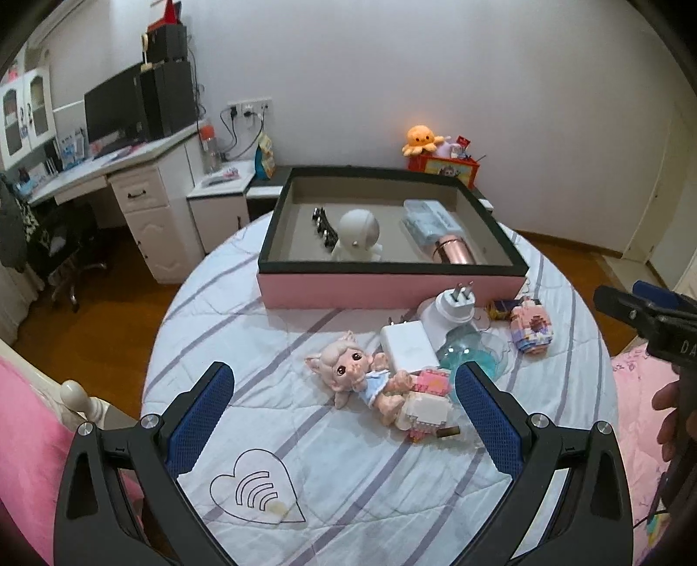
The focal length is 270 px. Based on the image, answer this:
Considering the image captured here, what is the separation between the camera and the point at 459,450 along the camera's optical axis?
168 mm

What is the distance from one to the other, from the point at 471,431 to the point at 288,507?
0.504 feet

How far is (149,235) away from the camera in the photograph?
1.026 meters

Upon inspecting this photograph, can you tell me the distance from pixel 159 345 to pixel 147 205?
1042 millimetres

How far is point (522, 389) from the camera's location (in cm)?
20.2

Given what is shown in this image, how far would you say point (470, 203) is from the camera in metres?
0.369

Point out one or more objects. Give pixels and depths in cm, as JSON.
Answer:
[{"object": "bed", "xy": [244, 304], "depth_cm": 26.8}, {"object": "doll", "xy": [353, 374], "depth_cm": 18.3}, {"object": "block toy", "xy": [424, 409], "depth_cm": 17.5}]

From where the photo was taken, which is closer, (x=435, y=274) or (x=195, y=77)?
(x=435, y=274)

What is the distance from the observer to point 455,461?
6.39 inches

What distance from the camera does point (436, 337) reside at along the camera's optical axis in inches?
8.85

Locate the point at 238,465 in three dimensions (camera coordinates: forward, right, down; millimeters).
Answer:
(155, -77, 133)

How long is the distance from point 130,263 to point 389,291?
1.842 meters

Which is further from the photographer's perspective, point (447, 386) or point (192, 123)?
point (192, 123)

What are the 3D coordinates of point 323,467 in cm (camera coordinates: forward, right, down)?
(16.1, -1.4, 13.0)

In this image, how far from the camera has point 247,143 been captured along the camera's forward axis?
1253mm

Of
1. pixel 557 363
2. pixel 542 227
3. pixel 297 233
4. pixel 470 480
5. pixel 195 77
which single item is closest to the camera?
pixel 470 480

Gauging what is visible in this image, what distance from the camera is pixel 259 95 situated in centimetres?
107.2

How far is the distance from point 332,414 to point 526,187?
1910 millimetres
